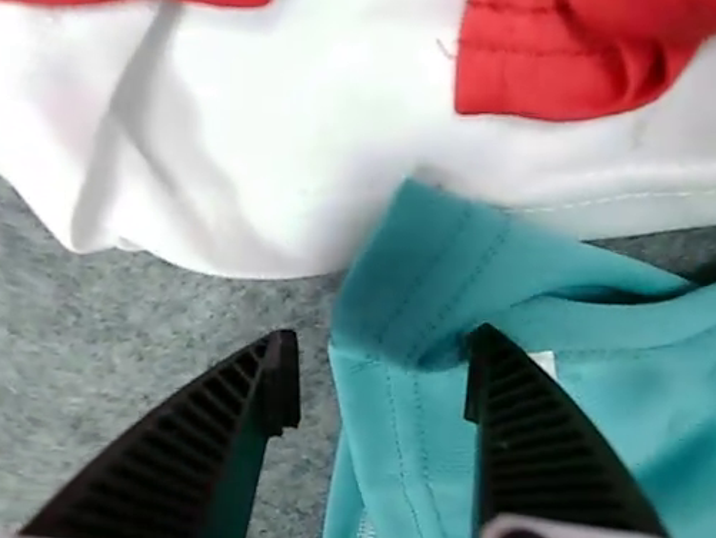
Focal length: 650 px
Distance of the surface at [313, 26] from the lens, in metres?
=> 0.103 metres from the camera.
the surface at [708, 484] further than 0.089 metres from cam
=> yes
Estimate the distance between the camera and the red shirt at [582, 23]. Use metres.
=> Roughly 0.095 metres.
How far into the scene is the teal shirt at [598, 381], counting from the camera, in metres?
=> Close to 0.147 metres.
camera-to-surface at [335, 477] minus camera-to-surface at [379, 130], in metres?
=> Around 0.060 metres, I think.
